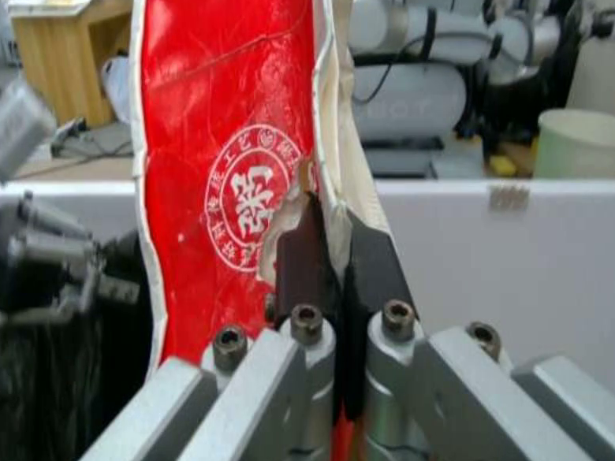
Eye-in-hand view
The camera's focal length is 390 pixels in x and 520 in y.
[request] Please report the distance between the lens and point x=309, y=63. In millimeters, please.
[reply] Depth: 138mm.
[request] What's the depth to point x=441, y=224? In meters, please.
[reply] I'd say 0.473m.
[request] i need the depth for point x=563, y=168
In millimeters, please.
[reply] It's roughly 1117mm from the lens.
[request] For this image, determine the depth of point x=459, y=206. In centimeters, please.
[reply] 46.6cm from the camera.
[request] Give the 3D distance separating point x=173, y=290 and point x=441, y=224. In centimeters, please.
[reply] I get 39.3cm.
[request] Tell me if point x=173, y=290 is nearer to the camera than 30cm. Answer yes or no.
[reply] Yes.
